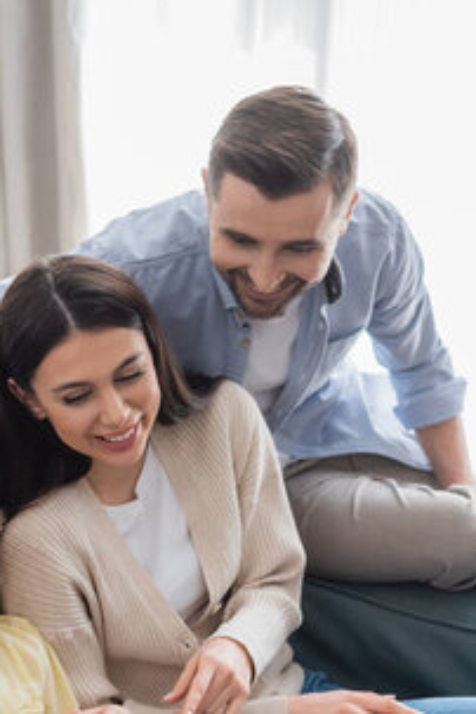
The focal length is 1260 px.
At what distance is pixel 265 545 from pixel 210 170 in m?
0.48

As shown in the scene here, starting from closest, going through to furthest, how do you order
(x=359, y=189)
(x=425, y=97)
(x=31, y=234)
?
(x=359, y=189)
(x=425, y=97)
(x=31, y=234)

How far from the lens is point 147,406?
147cm

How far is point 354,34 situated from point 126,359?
157 centimetres

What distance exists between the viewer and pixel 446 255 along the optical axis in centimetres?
281

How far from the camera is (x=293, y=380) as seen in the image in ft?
6.19

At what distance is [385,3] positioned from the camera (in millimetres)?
2721

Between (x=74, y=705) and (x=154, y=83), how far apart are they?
199 cm

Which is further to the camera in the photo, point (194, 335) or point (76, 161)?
point (76, 161)

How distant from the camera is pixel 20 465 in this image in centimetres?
149

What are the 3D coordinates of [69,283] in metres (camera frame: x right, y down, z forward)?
(-0.19, -0.08, 1.43)

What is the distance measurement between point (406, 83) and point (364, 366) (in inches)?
24.2

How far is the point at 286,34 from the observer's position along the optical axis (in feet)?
9.36

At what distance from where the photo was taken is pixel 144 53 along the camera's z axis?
3063 millimetres

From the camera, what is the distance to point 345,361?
2116 mm

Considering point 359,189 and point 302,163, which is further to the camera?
point 359,189

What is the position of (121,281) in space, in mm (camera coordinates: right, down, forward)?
(-137, -87, 1477)

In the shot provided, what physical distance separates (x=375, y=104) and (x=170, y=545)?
1530 millimetres

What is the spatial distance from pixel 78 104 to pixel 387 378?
4.18 feet

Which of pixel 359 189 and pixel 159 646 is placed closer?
pixel 159 646

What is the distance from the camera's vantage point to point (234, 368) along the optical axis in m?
1.83

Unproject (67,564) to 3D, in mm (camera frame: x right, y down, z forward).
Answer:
(-196, 238, 1420)

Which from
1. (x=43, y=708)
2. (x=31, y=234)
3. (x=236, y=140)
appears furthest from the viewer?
(x=31, y=234)
